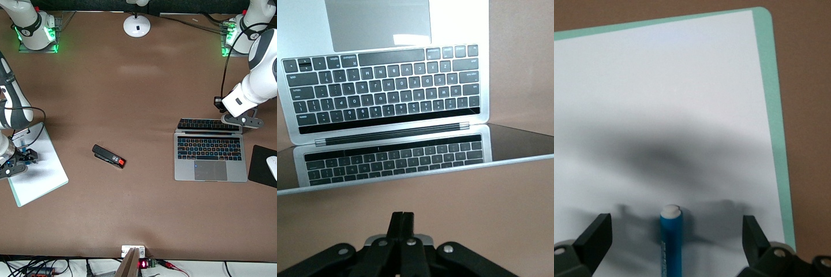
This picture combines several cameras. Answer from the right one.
**Tell me the sideways offset of the blue marker at x=671, y=242 relative to the end effector. I need it in centimetres.**
Left: 0.6 cm

**Distance the end effector must still advance to draw level with the white notepad at x=651, y=115? I need it in centimetres.**
Approximately 1.5 cm

**wrist cam says up or down from the gripper axis for the blue marker at x=671, y=242?**
Down

**Could you tell me how far to the left or right the white notepad at x=651, y=115 is from the fingers? I need it in centimetres.**
Left: 2.1 cm

**In the gripper frame, how far must I translate up or down so I'm aligned with the white notepad at x=651, y=115? I need it in centimetres.**
Up: 7.7 cm

